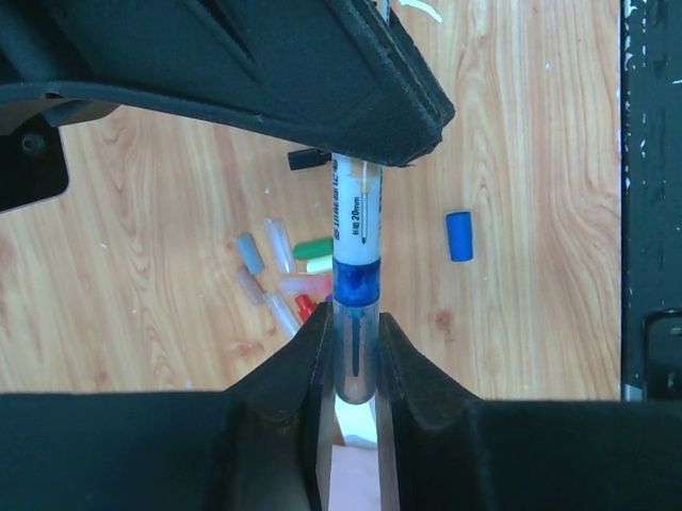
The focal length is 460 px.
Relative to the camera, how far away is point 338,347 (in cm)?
12.0

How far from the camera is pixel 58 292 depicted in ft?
1.481

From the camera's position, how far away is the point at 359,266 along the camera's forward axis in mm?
106

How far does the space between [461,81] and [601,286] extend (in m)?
0.159

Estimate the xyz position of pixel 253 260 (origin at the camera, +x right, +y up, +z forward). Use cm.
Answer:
(-6.8, -0.4, 36.2)

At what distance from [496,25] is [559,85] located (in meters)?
0.052

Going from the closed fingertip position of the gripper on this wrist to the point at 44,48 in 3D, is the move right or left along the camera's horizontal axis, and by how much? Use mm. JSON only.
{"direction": "left", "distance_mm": 66}

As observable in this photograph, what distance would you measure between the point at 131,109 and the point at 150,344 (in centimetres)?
20.8

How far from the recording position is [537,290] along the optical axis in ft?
0.994

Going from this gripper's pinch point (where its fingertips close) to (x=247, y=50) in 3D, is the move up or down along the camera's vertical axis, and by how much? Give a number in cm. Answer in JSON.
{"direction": "up", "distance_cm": 5.8}

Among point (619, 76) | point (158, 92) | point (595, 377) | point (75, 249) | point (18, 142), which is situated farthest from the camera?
point (75, 249)

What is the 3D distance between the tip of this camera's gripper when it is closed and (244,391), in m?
0.072

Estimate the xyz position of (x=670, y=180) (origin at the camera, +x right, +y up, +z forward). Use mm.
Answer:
(193, 44, 260)

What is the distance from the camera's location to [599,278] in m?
0.288

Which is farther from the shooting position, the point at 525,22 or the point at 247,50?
the point at 525,22

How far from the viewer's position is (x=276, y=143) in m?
0.335

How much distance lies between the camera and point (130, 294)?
0.421 meters

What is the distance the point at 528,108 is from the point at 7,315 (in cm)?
52.7

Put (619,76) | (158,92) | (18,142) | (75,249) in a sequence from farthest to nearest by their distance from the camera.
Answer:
1. (75,249)
2. (619,76)
3. (18,142)
4. (158,92)

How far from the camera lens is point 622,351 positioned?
0.296 m

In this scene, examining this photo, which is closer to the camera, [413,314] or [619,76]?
[619,76]

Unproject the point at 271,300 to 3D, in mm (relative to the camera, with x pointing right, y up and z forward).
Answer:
(-55, -36, 367)

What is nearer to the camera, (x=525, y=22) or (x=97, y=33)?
(x=97, y=33)

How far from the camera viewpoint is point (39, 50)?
0.314ft

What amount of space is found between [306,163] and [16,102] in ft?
0.748

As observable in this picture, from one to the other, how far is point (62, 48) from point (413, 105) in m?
0.075

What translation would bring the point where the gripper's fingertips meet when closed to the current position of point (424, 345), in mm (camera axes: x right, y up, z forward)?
(58, -47, 192)
